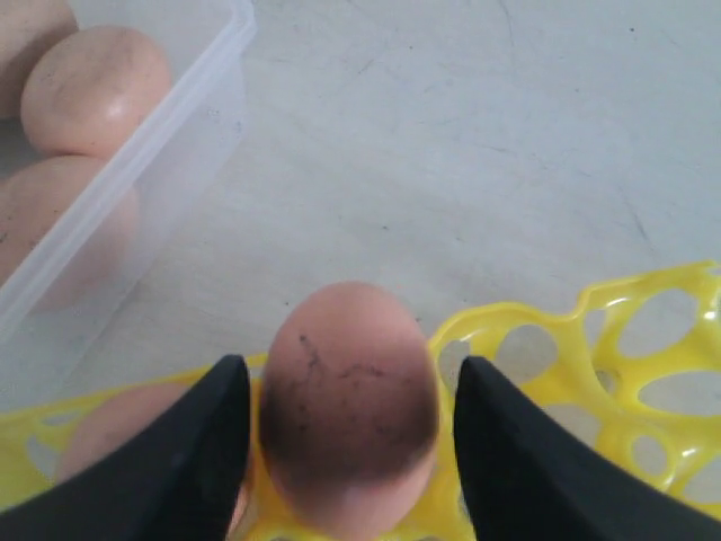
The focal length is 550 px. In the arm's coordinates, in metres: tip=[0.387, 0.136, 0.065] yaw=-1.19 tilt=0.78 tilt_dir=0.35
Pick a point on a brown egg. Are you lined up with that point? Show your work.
Brown egg: pixel (347, 395)
Where the gripper would land if lowered straight down: (355, 393)
Gap right in the picture ≈ -0.003 m
Gap up in the picture ≈ -0.004 m
Picture right, in the arm's axes = (cos(yaw), sin(yaw)) = (cos(-1.19), sin(-1.19)) = (0.372, -0.928)
Picture up, in the arm's axes = (-sin(yaw), cos(yaw)) = (0.928, 0.372)
Move = gap right × picture right + gap up × picture up = -0.003 × (0.372, -0.928) + (-0.004) × (0.928, 0.372) = (-0.005, 0.001) m
Goal = tip + move = (0.387, 0.136) + (-0.005, 0.001) = (0.382, 0.137) m
Distance to move = √((-0.005)² + 0.001²) = 0.005 m
Lined up (within 0.02 m)? 0.005 < 0.02, so yes
